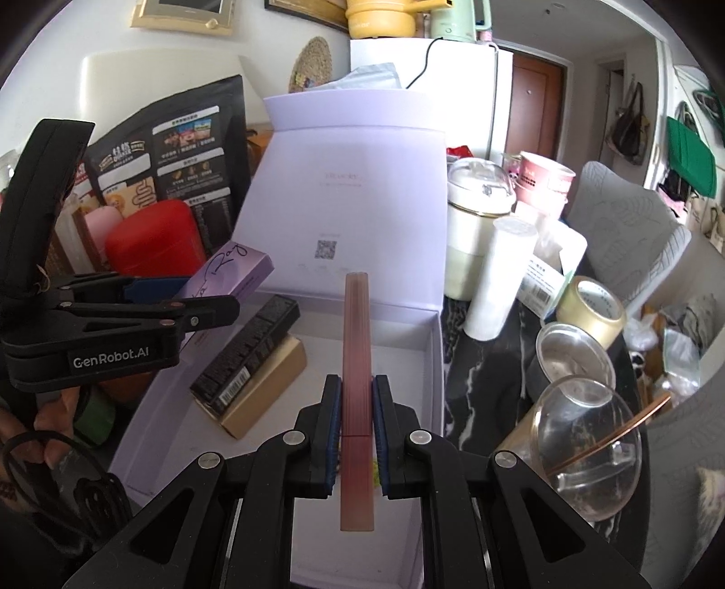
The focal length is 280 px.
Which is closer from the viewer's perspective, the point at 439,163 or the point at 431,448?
the point at 431,448

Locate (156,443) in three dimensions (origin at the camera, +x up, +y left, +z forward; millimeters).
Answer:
(-115, 172, 173)

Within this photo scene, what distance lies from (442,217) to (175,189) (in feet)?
0.977

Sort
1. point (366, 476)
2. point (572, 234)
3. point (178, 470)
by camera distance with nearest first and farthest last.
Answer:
point (366, 476) < point (178, 470) < point (572, 234)

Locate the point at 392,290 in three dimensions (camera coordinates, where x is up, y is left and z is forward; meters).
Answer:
(0.016, -0.031, 0.242)

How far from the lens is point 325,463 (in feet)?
0.226

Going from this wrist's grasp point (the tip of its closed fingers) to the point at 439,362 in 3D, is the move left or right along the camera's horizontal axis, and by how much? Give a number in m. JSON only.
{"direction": "right", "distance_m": 0.061}

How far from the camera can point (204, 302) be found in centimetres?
13.8

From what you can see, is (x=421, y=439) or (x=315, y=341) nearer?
(x=421, y=439)

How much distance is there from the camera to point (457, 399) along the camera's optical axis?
0.235m

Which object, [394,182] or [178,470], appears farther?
[394,182]

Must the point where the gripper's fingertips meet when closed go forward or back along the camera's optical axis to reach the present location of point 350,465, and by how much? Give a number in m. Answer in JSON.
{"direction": "back", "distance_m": 0.035}

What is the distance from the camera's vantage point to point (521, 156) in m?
0.294

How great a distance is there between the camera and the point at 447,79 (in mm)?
578

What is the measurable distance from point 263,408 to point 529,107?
3.919 metres

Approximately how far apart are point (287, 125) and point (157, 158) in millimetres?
172

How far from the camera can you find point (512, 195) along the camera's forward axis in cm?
24.1

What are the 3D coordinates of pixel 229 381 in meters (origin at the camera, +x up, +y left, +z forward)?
(-0.052, 0.092, 0.183)

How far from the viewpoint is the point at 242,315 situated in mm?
285

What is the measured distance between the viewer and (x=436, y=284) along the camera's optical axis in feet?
0.784

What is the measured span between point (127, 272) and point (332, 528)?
10.50 inches

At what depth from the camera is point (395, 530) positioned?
152 mm

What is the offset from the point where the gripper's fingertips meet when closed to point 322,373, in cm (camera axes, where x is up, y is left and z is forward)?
(-2.4, 3.3, 12.6)

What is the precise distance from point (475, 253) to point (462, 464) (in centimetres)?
25.0

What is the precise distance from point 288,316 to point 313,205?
0.119 meters

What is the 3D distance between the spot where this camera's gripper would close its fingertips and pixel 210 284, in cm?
12.0

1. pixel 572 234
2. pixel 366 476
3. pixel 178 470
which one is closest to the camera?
pixel 366 476
